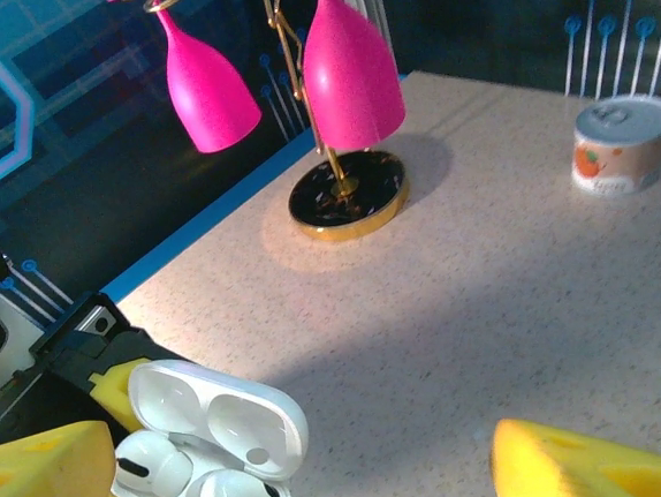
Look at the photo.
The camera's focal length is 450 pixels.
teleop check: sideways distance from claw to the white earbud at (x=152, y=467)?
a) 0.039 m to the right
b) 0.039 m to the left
b
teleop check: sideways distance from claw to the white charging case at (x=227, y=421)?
0.019 m to the left
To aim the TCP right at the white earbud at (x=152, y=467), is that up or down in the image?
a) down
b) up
a
